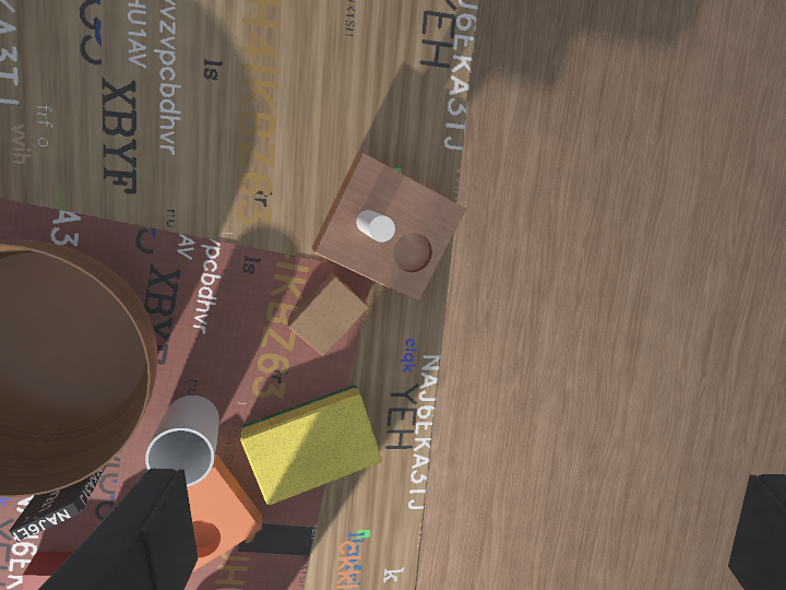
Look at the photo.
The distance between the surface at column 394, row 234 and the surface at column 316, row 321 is 102mm.
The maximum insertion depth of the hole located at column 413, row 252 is 9mm.
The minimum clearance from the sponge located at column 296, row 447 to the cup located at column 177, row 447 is 20mm.
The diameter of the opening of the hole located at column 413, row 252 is 34mm.
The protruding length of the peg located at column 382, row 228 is 62mm.
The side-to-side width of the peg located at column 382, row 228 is 19mm.
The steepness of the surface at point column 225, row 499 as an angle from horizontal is 0 deg.
